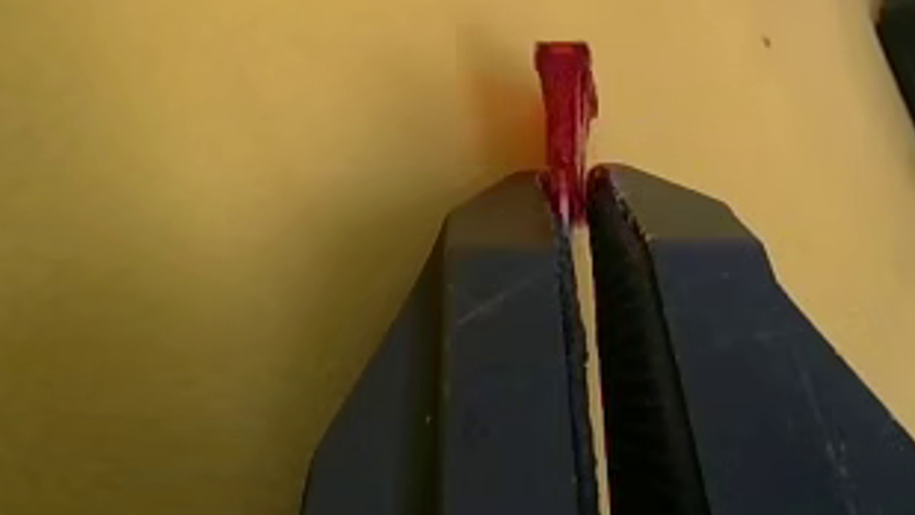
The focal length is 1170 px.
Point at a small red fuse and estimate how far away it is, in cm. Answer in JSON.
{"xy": [561, 102], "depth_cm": 10.3}
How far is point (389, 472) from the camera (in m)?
0.07
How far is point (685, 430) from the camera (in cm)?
6.5
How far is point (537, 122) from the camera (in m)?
0.11
